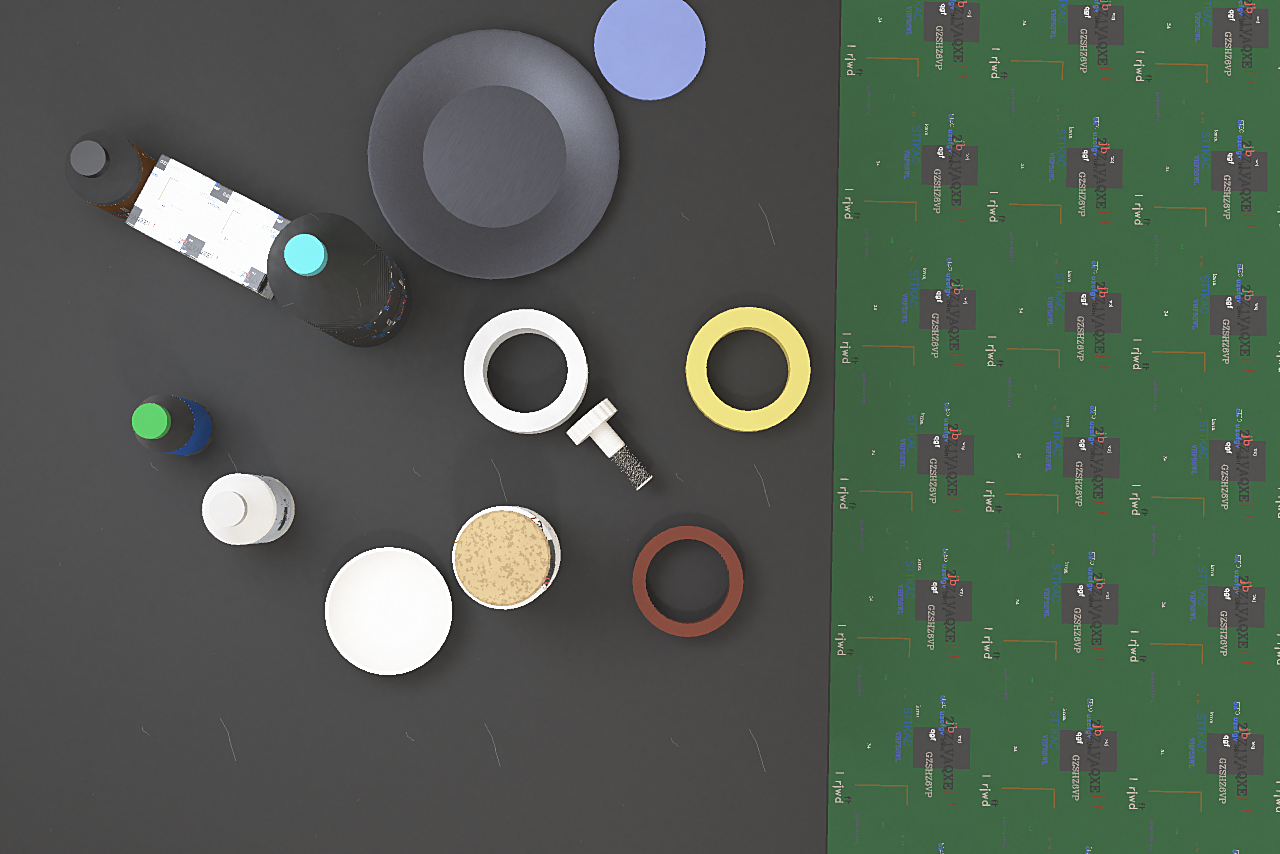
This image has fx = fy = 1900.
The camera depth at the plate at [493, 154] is 1.7 metres.
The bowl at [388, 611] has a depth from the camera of 1.7 metres.
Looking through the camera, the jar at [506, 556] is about 1.6 metres away.
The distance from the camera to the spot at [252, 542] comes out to 1.6 metres.
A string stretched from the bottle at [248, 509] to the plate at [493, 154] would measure 0.4 metres.
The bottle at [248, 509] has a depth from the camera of 1.6 metres.
